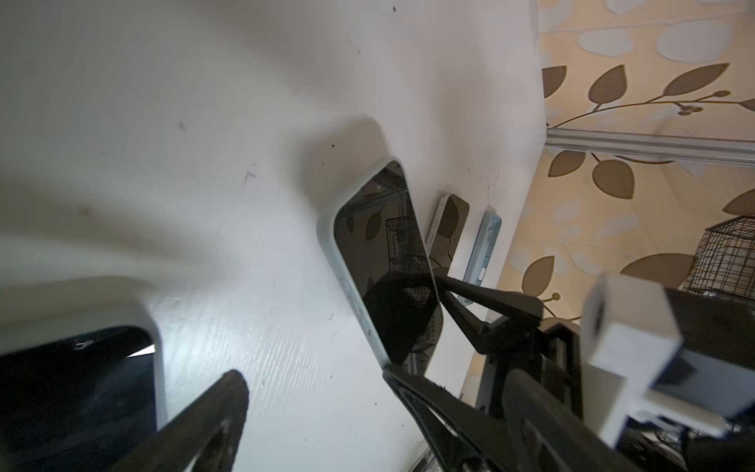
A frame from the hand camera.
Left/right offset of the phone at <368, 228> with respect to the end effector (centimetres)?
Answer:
left 0.3 cm
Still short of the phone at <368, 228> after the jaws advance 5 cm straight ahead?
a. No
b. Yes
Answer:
b
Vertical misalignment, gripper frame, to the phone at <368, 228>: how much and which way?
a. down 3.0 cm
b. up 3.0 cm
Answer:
b
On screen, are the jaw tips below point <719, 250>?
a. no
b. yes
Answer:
b
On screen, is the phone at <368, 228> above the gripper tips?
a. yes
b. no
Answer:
a
